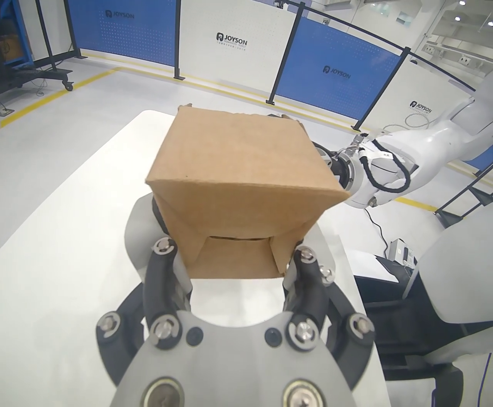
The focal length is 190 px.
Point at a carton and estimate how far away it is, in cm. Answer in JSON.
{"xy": [238, 174], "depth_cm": 7.0}
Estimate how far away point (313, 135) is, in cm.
234.0
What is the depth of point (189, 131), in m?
0.090
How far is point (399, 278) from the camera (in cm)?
68.0
